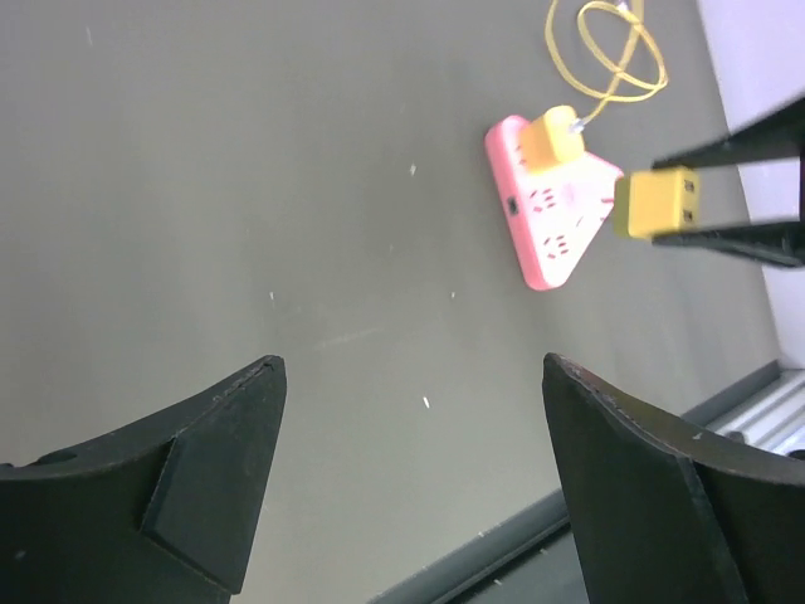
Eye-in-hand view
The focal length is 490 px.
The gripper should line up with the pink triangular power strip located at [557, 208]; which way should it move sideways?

Right.

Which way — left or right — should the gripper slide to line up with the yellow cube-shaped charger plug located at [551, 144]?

Right.

